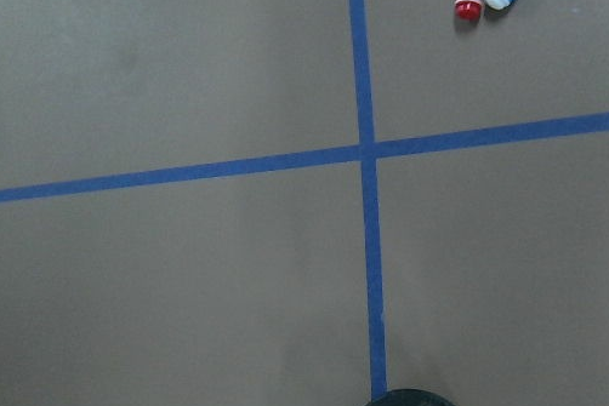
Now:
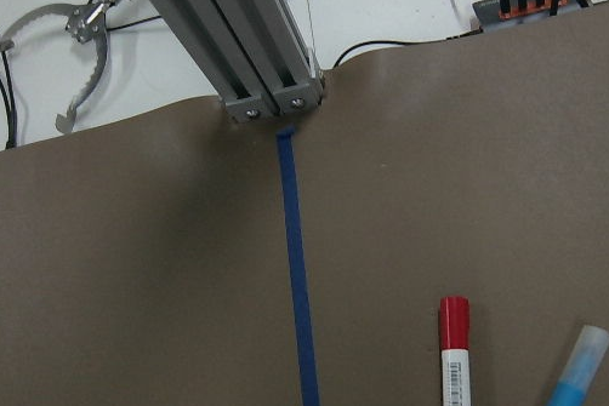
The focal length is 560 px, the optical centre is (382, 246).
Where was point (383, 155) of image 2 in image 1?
out of view
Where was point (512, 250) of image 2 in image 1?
out of view
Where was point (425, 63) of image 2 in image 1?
out of view
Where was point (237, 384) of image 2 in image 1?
out of view
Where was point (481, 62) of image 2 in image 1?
out of view
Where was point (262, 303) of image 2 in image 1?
out of view
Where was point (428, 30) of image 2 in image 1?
out of view
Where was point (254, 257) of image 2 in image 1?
out of view
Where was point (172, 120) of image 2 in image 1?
out of view
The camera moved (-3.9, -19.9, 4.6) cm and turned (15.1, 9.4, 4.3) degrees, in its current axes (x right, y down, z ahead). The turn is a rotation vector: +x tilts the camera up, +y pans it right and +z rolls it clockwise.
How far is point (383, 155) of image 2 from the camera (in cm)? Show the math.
Match in image 1: out of view, so can't triangulate
Depth: about 37.5 cm
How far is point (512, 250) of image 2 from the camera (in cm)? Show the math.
Match in image 1: out of view, so can't triangulate
Depth: about 34.3 cm
